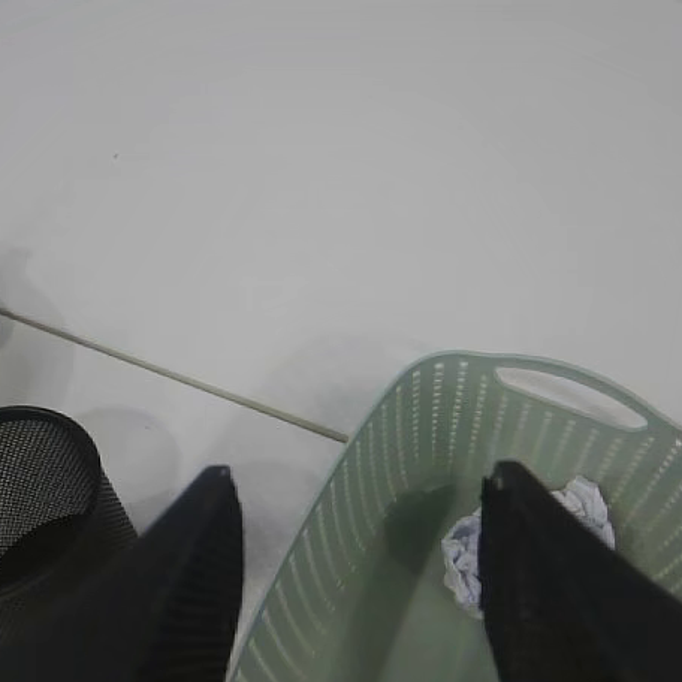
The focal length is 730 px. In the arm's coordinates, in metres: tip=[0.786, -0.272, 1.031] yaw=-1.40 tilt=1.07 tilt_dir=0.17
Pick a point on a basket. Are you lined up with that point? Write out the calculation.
Basket: at (358, 631)
Where the gripper would land if lowered vertically: below the picture
Offset right in the picture ≈ 0.005 m
Offset up in the picture ≈ 0.043 m
Picture right, in the arm's axes = (cos(yaw), sin(yaw)) = (cos(-1.40), sin(-1.40)) = (0.170, -0.985)
Picture up, in the arm's axes = (-sin(yaw), cos(yaw)) = (0.985, 0.170)
Move = offset right · picture right + offset up · picture up = 0.005 · (0.170, -0.985) + 0.043 · (0.985, 0.170) = (0.043, 0.002) m
Target = tip + move = (0.786, -0.272) + (0.043, 0.002) = (0.829, -0.270) m
Distance to move = √(0.043² + 0.002²) = 0.043 m
Lined up (within 0.02 m)? 0.043 ≥ 0.02, so no
